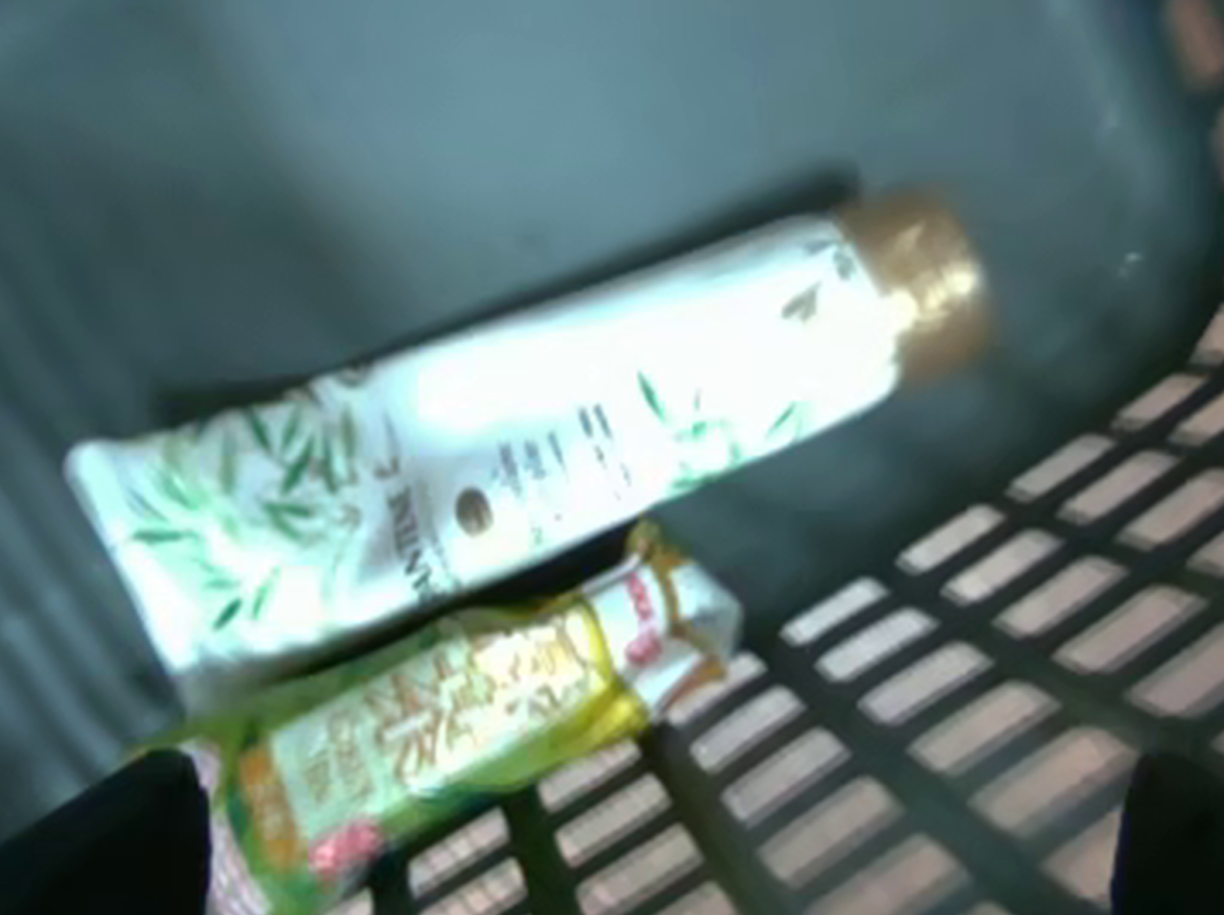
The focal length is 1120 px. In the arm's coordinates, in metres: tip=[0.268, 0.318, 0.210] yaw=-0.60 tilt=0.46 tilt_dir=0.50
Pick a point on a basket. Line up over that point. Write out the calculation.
Basket: at (252, 107)
Where the gripper would land: (484, 530)
Error right in the picture ≈ -0.055 m
Error up in the picture ≈ 0.099 m
Picture right, in the arm's axes = (cos(yaw), sin(yaw)) = (cos(-0.60), sin(-0.60)) = (0.825, -0.565)
Picture up, in the arm's axes = (-sin(yaw), cos(yaw)) = (0.565, 0.825)
Move = error right × picture right + error up × picture up = -0.055 × (0.825, -0.565) + 0.099 × (0.565, 0.825) = (0.011, 0.113) m
Goal = tip + move = (0.268, 0.318) + (0.011, 0.113) = (0.279, 0.431) m
Distance to move = √(0.011² + 0.113²) = 0.114 m
Lined up before the move (within 0.02 m)? 0.114 ≥ 0.02, so no
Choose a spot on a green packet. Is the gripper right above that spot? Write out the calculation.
Green packet: at (375, 745)
Where the gripper would land: (484, 530)
Error right in the picture ≈ -0.024 m
Error up in the picture ≈ -0.041 m
Picture right, in the arm's axes = (cos(yaw), sin(yaw)) = (cos(-0.60), sin(-0.60)) = (0.825, -0.565)
Picture up, in the arm's axes = (-sin(yaw), cos(yaw)) = (0.565, 0.825)
Move = error right × picture right + error up × picture up = -0.024 × (0.825, -0.565) + (-0.041) × (0.565, 0.825) = (-0.043, -0.020) m
Goal = tip + move = (0.268, 0.318) + (-0.043, -0.020) = (0.225, 0.298) m
Distance to move = √((-0.043)² + (-0.020)²) = 0.047 m
Lined up (within 0.02 m)? 0.047 ≥ 0.02, so no
